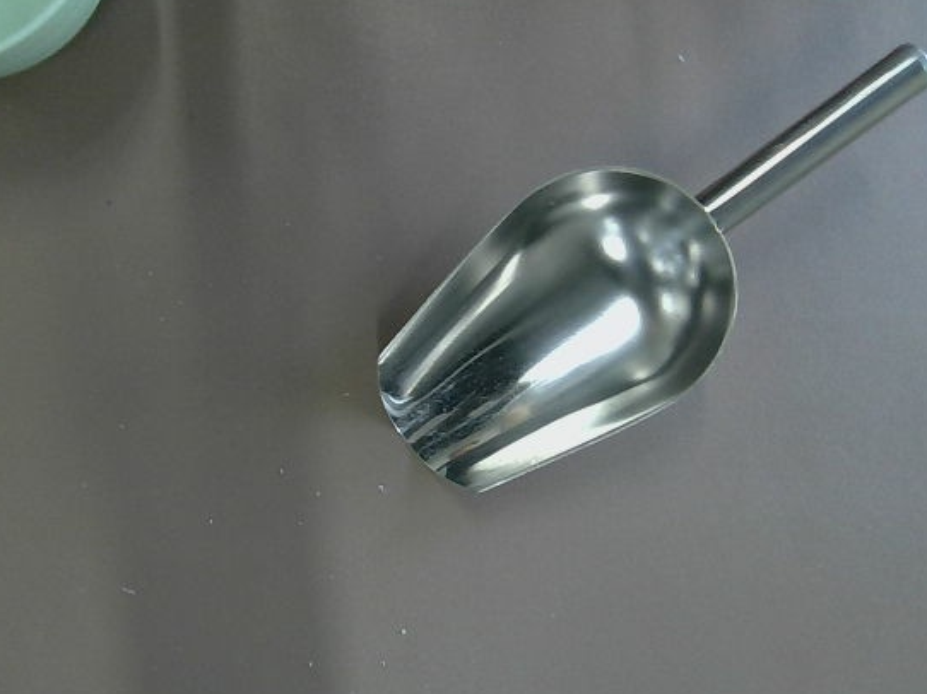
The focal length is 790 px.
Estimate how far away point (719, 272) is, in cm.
29.7
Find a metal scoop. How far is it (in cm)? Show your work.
Pixel: (563, 332)
Edge pixels: (588, 171), (733, 316)
Size in the image = sqrt((733 - 588)^2 + (316 - 171)^2) = 205 px
Physical size ≈ 7.7 cm
Distance from the camera = focal length * physical size / size in the image = 790 * 7.7 / 205 = 29.7 cm
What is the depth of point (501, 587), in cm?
34.2
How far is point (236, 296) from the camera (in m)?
0.34
